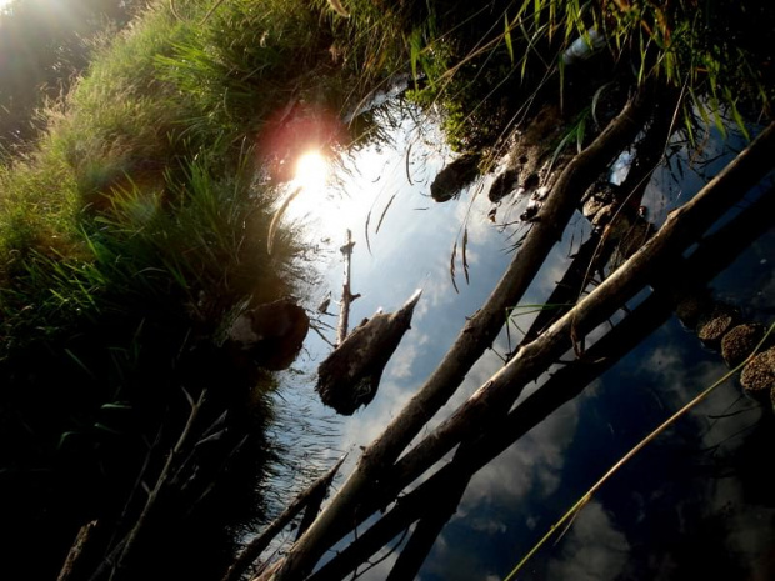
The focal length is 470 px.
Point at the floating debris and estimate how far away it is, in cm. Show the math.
Location: (363, 359)
Endpoints: (328, 405), (418, 290)
Size in the image = √((418 − 328)² + (405 − 290)²) = 146 px
True size ≈ 38.5 cm
Depth = focal length × true size ÷ size in the image = 470 × 38.5 ÷ 146 = 123.9 cm
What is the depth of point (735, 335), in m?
0.706
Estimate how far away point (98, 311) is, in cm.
133.9
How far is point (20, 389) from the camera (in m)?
1.258
